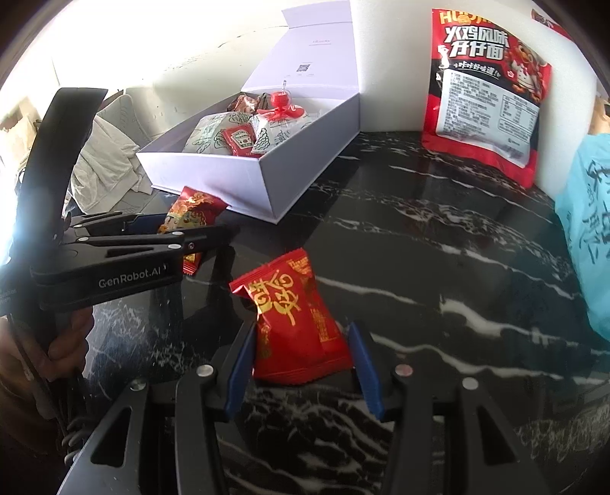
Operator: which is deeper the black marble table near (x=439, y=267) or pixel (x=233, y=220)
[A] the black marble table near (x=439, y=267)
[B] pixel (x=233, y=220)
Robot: B
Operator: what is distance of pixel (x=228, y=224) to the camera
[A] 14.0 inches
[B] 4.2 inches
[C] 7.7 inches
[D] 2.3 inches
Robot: C
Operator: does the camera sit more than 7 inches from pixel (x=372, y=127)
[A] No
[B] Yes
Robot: B
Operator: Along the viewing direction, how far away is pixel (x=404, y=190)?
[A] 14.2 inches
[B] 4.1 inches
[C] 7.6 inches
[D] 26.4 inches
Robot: C
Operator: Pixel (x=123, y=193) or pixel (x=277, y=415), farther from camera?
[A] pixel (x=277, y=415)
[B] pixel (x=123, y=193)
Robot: B
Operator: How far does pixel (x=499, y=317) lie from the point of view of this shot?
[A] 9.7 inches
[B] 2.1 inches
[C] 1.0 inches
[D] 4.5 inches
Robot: D
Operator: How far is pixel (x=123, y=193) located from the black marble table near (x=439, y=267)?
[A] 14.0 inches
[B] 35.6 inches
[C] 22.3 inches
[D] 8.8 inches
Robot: B
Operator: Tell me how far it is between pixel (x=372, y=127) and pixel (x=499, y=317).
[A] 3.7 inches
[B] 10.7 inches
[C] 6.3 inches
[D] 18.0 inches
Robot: B
